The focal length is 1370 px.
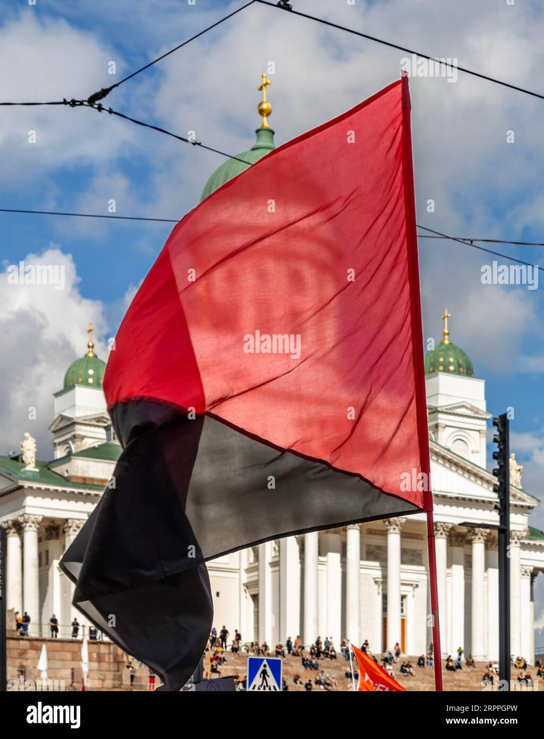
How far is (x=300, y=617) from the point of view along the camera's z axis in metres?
68.1

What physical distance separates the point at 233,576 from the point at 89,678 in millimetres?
25048

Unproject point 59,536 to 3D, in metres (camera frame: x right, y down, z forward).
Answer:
(-11.02, 8.65, 70.94)

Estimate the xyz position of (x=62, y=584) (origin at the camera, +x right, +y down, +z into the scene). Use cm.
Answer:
(-1087, 1112, 7106)

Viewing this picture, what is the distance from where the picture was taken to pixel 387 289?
1097cm

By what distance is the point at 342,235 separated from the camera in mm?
11188

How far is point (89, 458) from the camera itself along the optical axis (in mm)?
72000

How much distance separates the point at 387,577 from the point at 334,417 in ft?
203

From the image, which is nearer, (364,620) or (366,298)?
(366,298)

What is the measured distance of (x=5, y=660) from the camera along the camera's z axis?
30.3m

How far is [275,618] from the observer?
224 ft

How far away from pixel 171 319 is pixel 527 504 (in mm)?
66879

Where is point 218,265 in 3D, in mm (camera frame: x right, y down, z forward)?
(-443, -853, 11258)

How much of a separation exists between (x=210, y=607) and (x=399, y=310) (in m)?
2.77

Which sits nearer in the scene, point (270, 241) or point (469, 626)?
point (270, 241)

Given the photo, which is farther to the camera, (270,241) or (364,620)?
(364,620)

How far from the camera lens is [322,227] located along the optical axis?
11211 millimetres

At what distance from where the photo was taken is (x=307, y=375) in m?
11.0

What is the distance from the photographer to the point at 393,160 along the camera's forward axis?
36.3 ft

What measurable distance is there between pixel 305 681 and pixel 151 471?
43802 mm

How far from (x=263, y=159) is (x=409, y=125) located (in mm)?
1303
